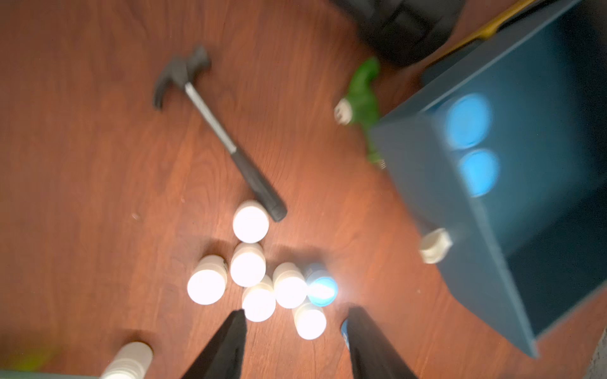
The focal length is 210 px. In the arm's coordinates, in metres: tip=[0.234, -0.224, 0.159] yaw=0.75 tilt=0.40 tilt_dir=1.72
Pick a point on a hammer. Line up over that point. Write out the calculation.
Hammer: pixel (180, 71)
Where the gripper would land: (268, 223)
Offset right in the picture ≈ -0.076 m
Offset up in the picture ≈ 0.140 m
Picture right, in the arm's axes = (cos(yaw), sin(yaw)) = (cos(0.75), sin(0.75)) = (0.732, 0.682)
Picture up, in the arm's axes = (-sin(yaw), cos(yaw)) = (-0.682, 0.732)
Move = offset right × picture right + offset up × picture up = -0.076 × (0.732, 0.682) + 0.140 × (-0.682, 0.732) = (-0.151, 0.051) m
New position = tip + move = (0.234, -0.224) + (-0.151, 0.051) = (0.083, -0.173) m
Distance to move = √((-0.151)² + 0.051²) = 0.159 m
Already lined up (within 0.02 m)? 0.159 ≥ 0.02, so no
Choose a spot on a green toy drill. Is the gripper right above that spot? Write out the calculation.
Green toy drill: pixel (357, 109)
Where the gripper would land: (268, 223)
Offset right in the picture ≈ 0.091 m
Offset up in the picture ≈ 0.114 m
Picture right, in the arm's axes = (cos(yaw), sin(yaw)) = (cos(0.75), sin(0.75)) = (0.732, 0.682)
Picture up, in the arm's axes = (-sin(yaw), cos(yaw)) = (-0.682, 0.732)
Move = offset right × picture right + offset up × picture up = 0.091 × (0.732, 0.682) + 0.114 × (-0.682, 0.732) = (-0.011, 0.146) m
New position = tip + move = (0.234, -0.224) + (-0.011, 0.146) = (0.223, -0.078) m
Distance to move = √((-0.011)² + 0.146²) = 0.146 m
Lined up (within 0.02 m)? 0.146 ≥ 0.02, so no
